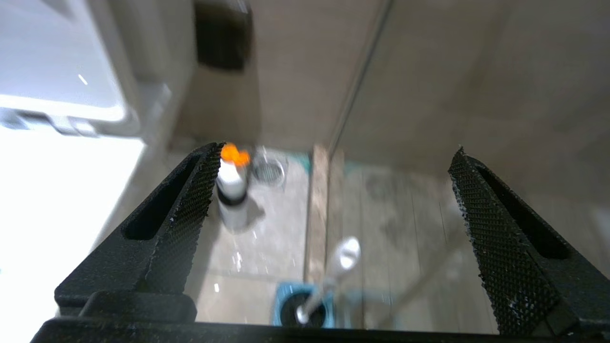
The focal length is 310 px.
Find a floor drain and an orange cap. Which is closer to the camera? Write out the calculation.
Floor drain: at (268, 172), depth ≈ 87.8 cm
Orange cap: at (231, 154), depth ≈ 57.6 cm
Depths: 57.6 < 87.8
Closer to the camera: orange cap
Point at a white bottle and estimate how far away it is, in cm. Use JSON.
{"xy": [231, 180], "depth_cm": 57.1}
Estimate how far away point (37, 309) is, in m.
0.267
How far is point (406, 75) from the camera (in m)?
0.599
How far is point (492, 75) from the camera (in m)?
0.591
